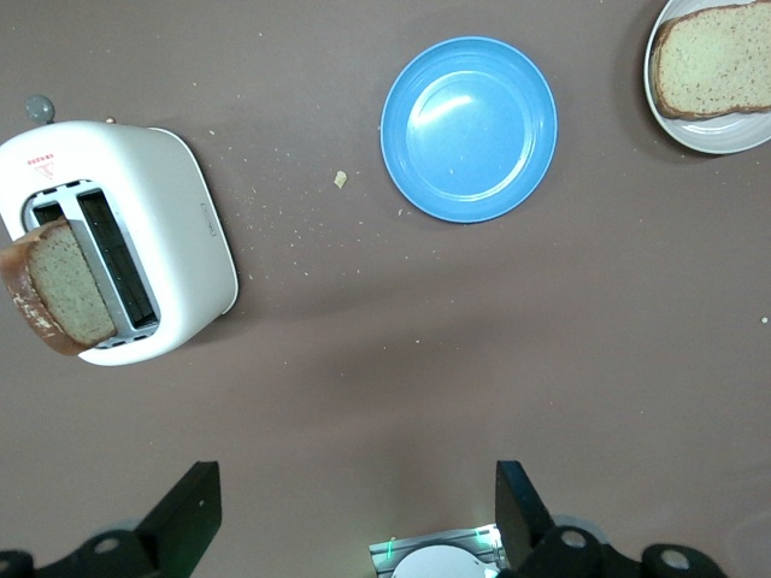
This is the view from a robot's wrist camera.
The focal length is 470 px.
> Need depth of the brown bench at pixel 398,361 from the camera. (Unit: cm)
62.0 centimeters
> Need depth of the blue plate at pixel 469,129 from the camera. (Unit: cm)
53.7 centimeters
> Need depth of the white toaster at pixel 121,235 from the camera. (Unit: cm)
44.6 centimeters
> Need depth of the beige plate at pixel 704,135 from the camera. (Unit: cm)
53.9 centimeters
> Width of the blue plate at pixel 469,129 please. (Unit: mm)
200 millimeters
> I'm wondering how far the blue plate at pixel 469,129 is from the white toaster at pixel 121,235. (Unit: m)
0.386 meters
